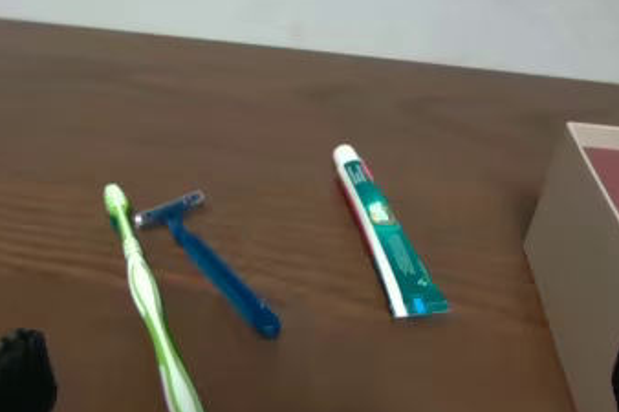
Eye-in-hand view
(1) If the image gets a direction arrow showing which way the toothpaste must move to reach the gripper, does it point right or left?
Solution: Left
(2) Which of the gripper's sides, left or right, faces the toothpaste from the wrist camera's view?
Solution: Right
